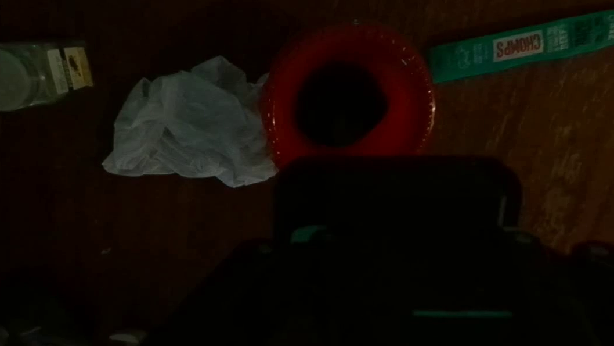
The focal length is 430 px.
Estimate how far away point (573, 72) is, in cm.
41.1
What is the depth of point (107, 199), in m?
0.41
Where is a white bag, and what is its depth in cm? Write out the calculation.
Pixel: (189, 134)
Edge pixels: (188, 177), (199, 65)
Apparent size = √((199 - 188)² + (177 - 65)²) = 113 px
Real size ≈ 10.3 cm
Depth = focal length × real size / apparent size = 430 × 10.3 / 113 = 39.2 cm
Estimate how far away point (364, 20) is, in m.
0.38
